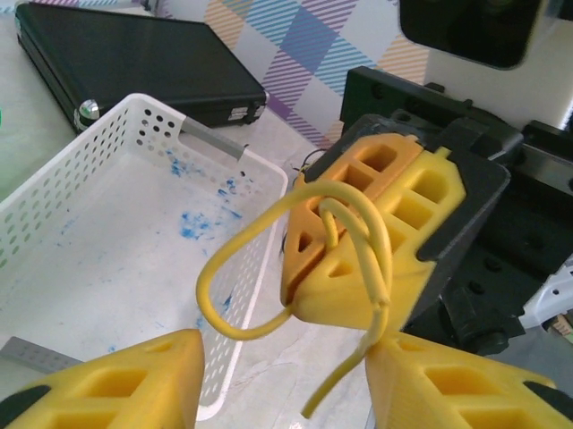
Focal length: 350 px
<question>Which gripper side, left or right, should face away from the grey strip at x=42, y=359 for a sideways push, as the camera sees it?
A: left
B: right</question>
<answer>B</answer>
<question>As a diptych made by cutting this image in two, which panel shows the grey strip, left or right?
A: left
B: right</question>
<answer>A</answer>
